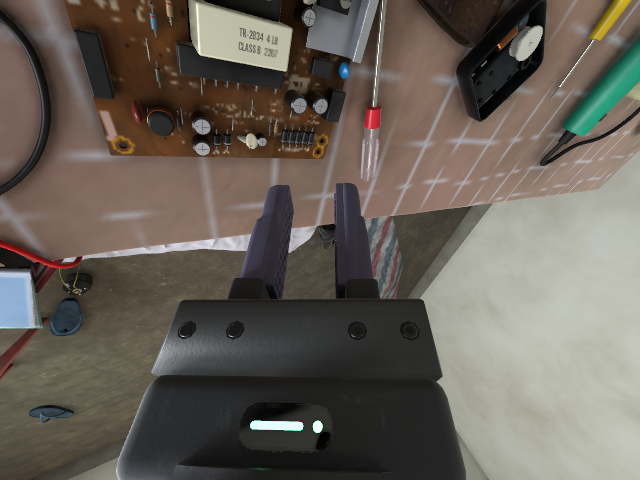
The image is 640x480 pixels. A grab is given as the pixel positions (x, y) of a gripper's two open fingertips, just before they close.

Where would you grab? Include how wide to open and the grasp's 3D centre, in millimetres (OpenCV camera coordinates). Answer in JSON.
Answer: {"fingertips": [[150, 147], [155, 77]], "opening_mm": 33, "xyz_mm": [-78, -58, 119]}

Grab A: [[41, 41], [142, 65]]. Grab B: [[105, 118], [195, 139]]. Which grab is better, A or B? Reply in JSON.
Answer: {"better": "A", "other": "misses"}

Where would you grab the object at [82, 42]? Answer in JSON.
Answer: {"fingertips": [[43, 54], [143, 69]]}

